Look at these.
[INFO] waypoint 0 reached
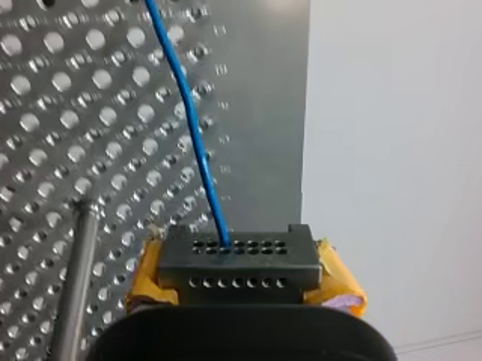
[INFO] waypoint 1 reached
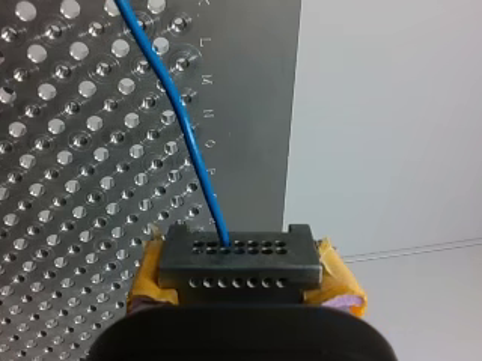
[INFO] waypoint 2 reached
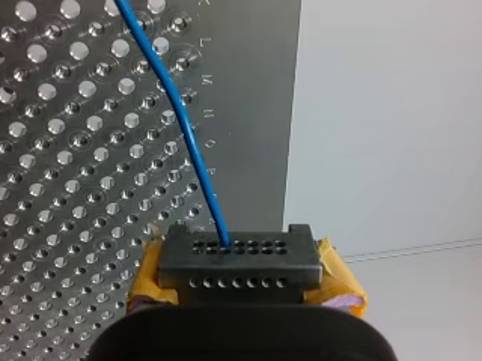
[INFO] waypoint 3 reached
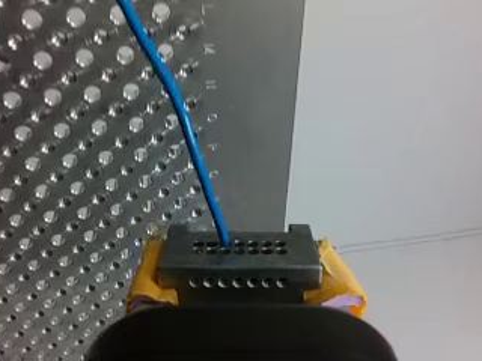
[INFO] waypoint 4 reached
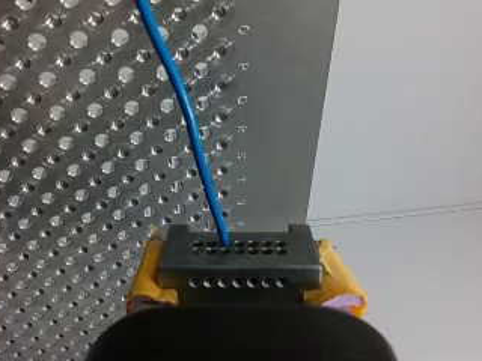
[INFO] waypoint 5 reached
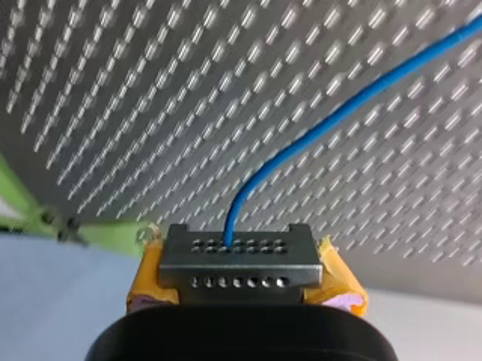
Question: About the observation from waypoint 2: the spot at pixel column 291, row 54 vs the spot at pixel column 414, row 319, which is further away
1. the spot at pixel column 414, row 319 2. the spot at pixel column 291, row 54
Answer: 1

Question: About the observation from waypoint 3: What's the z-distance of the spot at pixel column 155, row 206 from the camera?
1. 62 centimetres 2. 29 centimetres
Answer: 2

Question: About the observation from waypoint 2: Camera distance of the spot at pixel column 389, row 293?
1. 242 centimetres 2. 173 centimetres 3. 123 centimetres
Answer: 3

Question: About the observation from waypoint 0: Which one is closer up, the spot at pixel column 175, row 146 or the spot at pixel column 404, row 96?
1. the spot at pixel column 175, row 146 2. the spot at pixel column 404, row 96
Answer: 1

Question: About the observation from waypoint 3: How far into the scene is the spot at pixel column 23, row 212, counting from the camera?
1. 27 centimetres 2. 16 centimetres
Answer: 1

